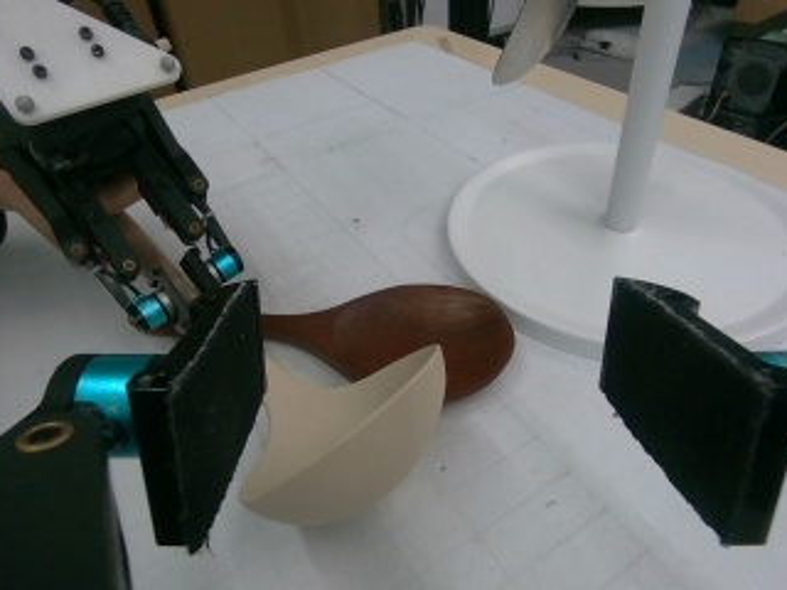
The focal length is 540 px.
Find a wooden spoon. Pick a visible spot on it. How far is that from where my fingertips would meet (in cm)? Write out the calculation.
Where the fingertips would meet: at (421, 325), depth ≈ 11.2 cm
Wooden spoon: at (365, 333), depth ≈ 27.2 cm
Forward = object depth - fingertip depth = 27.2 - 11.2 = 16.0 cm
Right of the fingertips ≈ -1.6 cm
Down from the fingertips ≈ 1.3 cm
Total distance = sqrt(forward^2 + right^2 + down^2) = sqrt(16.0^2 + (-1.6)^2 + 1.3^2) = 16.1 cm
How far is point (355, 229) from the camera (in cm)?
36.3
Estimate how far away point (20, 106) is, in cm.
17.7
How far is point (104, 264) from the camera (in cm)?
24.5
